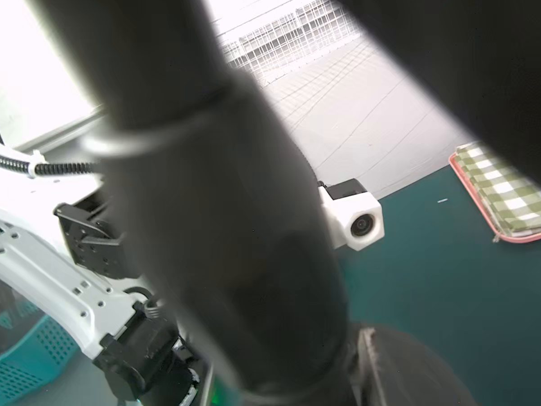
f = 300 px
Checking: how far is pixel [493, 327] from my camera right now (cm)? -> 32.7 cm.
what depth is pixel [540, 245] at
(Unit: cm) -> 37.0 cm.
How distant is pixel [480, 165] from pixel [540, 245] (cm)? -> 22.0 cm.
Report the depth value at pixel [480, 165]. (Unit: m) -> 0.544 m.
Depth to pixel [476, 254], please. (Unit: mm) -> 414 mm.
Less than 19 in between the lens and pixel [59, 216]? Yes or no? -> Yes.
